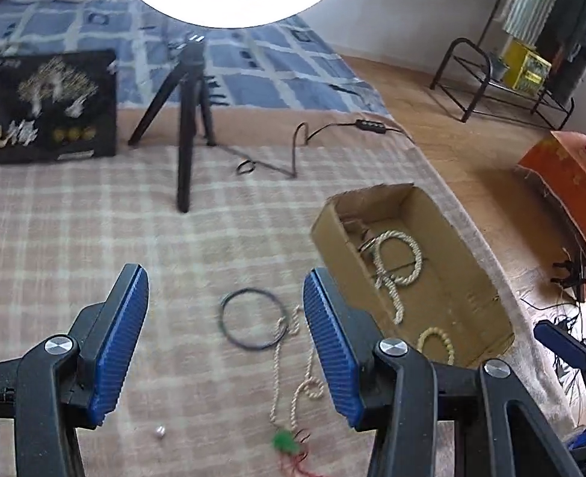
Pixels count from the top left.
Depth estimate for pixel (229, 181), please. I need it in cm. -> ~47.9 cm
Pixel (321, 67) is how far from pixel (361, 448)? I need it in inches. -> ~33.1 in
